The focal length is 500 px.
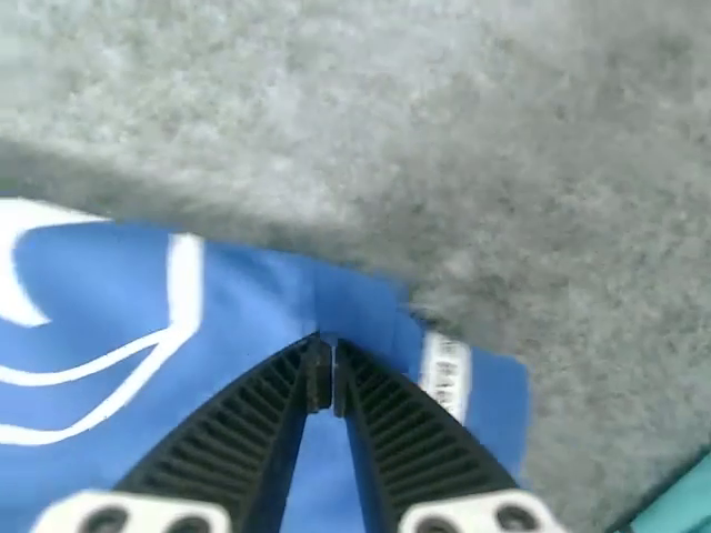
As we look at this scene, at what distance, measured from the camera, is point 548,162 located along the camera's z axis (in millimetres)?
124

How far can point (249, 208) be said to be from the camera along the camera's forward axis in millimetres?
128

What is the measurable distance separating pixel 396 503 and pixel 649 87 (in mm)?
108

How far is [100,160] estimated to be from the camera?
4.84 inches

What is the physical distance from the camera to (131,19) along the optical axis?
11.2 cm

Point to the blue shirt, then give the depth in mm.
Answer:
(223,312), 123 mm

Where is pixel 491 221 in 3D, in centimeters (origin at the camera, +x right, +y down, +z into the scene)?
(3.2, -1.2, 13.0)

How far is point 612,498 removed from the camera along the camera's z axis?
16.4 cm

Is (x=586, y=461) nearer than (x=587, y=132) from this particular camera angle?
No

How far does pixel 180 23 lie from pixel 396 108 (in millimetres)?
52

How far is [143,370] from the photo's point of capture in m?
0.133

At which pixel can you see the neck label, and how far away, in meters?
[444,379], 0.124 meters

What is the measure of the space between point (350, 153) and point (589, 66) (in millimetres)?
59

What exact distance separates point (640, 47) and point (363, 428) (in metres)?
0.105

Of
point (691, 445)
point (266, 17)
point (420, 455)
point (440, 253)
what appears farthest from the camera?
point (691, 445)

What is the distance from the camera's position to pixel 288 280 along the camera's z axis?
122 millimetres

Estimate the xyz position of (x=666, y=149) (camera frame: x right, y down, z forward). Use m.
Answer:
(0.073, -0.029, 0.123)

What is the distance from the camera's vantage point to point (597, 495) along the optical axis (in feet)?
0.536
